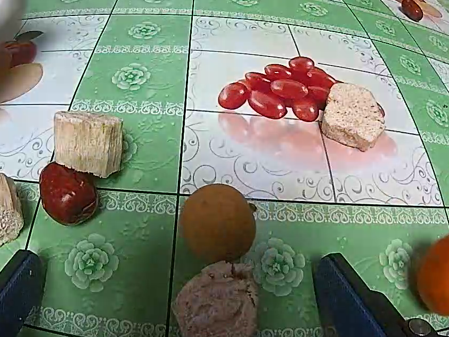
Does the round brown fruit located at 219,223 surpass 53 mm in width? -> no
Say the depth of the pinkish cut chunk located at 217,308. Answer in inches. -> Close to 3.6 in.
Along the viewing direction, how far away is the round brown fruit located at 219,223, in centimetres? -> About 10.3 cm.
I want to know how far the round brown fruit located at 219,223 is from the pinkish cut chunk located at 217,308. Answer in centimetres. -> It's about 2.7 cm.
